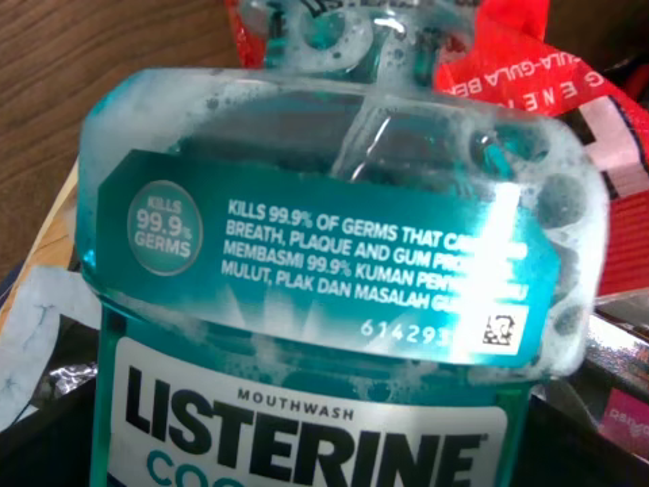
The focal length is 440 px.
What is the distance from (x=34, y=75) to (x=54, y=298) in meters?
0.078

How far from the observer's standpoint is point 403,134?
5.4cm

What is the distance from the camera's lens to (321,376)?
0.054m

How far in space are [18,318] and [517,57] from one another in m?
0.125

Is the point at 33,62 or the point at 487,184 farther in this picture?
the point at 33,62

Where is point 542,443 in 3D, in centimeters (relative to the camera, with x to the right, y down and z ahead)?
(3.7, 3.4, 7.7)

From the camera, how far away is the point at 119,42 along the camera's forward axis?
12.9 cm

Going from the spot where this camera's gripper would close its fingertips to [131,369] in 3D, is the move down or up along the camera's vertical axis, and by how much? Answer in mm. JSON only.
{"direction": "up", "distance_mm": 17}

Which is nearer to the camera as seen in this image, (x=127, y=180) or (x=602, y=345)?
(x=127, y=180)

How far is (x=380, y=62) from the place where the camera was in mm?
62

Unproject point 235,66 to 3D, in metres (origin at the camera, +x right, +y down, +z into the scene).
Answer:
(-0.026, -0.052, 0.129)

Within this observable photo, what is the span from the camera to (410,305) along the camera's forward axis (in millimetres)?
53

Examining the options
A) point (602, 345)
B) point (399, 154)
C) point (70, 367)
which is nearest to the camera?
point (399, 154)

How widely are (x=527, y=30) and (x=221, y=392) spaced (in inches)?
4.04

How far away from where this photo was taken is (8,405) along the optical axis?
0.091 meters

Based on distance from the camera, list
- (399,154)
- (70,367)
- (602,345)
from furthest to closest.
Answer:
1. (602,345)
2. (70,367)
3. (399,154)

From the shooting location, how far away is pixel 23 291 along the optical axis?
0.327ft

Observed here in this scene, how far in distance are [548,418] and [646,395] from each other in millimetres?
67

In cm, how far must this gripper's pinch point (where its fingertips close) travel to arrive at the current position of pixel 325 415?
4.2

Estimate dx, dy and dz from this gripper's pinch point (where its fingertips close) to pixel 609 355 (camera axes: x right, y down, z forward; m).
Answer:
(0.082, -0.005, 0.027)

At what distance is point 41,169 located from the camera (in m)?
0.130

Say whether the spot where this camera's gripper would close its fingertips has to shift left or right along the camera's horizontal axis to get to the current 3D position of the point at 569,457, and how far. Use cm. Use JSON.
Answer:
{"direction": "right", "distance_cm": 4.4}

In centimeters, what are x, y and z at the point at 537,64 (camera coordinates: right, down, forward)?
(4.4, -3.8, 9.4)

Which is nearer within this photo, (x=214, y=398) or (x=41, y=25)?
(x=214, y=398)

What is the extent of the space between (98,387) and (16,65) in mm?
119

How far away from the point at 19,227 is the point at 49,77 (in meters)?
0.048

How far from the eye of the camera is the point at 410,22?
0.063 meters
